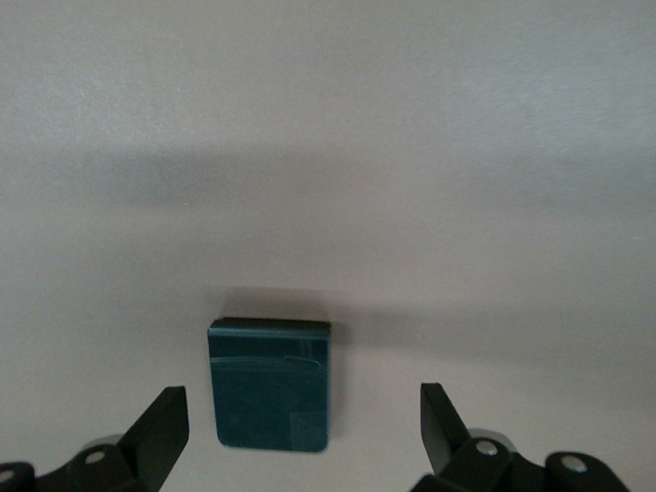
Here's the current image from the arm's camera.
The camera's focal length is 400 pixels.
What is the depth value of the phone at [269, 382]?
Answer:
The camera is 22.9 cm from the phone at [269, 382].
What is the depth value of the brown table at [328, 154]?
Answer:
The camera is 21.2 cm from the brown table at [328, 154].
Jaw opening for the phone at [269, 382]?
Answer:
Approximately 6.8 cm.
